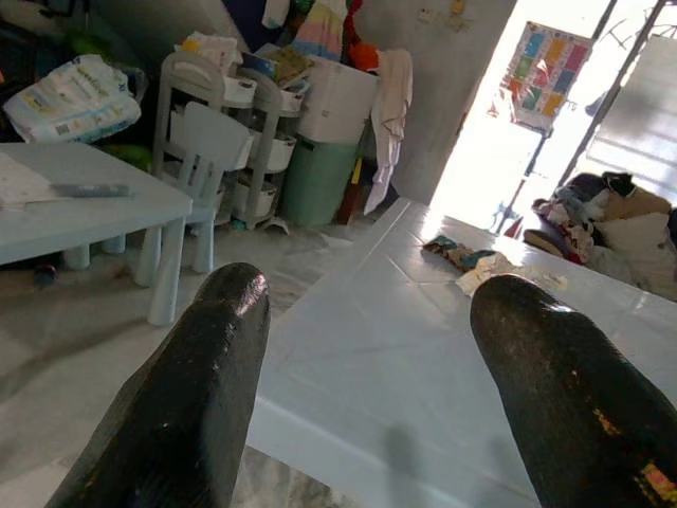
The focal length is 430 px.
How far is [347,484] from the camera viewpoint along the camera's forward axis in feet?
0.909

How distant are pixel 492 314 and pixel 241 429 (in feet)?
0.184

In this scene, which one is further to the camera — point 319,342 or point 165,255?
point 165,255

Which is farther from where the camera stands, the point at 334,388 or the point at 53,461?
the point at 53,461

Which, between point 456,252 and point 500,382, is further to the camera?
point 456,252

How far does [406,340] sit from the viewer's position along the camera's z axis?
1.337 feet

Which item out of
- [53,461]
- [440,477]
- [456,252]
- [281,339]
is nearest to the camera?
[440,477]

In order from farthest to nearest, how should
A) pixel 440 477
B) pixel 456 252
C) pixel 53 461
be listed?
pixel 53 461, pixel 456 252, pixel 440 477

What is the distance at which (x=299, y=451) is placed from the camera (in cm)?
28.2

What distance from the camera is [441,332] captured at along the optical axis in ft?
1.451

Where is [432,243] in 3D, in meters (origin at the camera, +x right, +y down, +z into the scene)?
(0.146, -0.011, 0.683)

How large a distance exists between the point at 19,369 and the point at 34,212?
42.3 centimetres

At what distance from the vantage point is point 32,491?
834 millimetres

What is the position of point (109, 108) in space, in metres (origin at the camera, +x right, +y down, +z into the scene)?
(-0.771, -0.476, 1.437)

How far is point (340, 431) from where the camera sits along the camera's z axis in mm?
282

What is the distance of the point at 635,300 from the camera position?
818 millimetres

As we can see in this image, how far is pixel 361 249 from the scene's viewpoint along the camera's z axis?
0.582 meters

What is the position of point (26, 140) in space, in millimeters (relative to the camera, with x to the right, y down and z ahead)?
(-969, -342, 1333)

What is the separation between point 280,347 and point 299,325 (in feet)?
0.126

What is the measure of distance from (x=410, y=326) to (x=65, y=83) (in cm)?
149.5

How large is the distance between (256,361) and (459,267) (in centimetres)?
57.7

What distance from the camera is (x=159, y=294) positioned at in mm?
1277
